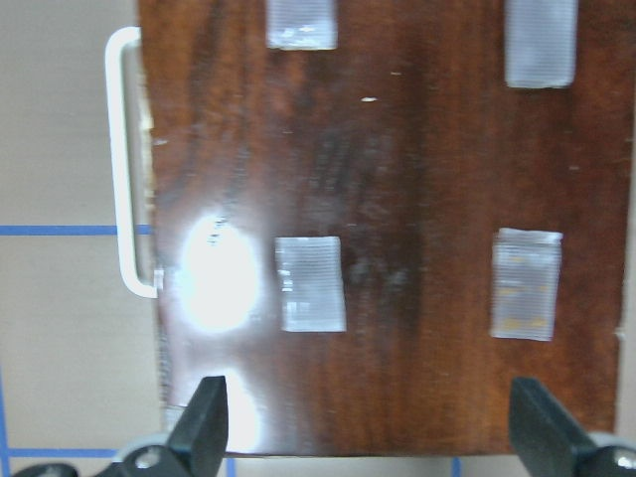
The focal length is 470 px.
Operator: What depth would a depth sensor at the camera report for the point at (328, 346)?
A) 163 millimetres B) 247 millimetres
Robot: B
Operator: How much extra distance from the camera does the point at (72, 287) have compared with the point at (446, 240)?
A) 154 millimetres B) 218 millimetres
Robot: B
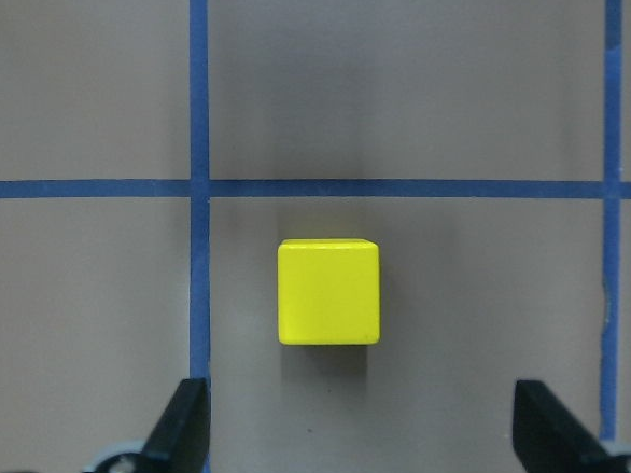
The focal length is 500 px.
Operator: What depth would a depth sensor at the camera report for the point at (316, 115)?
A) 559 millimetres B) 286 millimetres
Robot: B
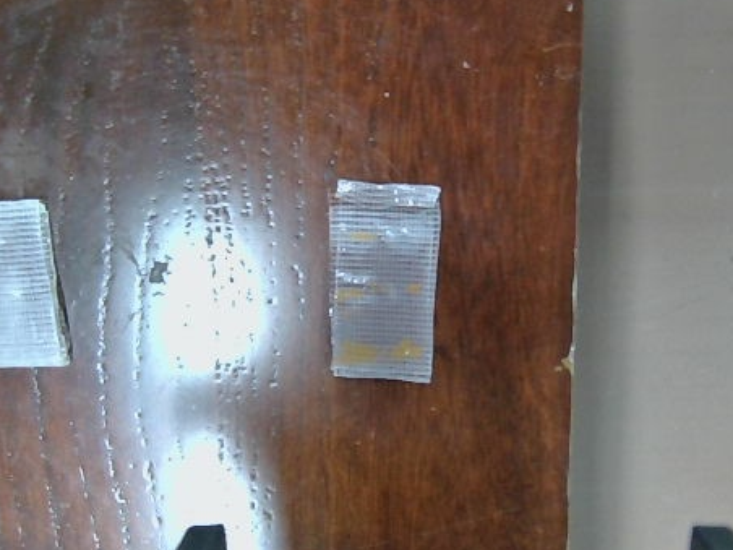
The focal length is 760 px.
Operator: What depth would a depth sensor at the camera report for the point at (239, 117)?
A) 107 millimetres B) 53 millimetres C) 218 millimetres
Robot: C
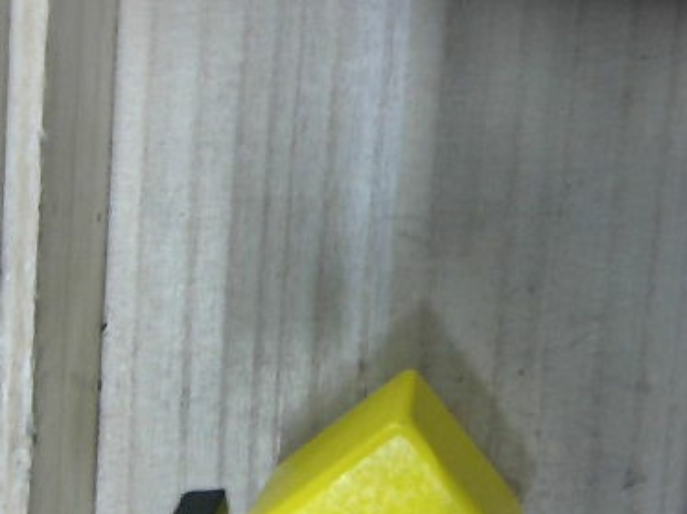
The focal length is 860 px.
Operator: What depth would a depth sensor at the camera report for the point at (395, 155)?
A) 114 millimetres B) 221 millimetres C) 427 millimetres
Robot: B
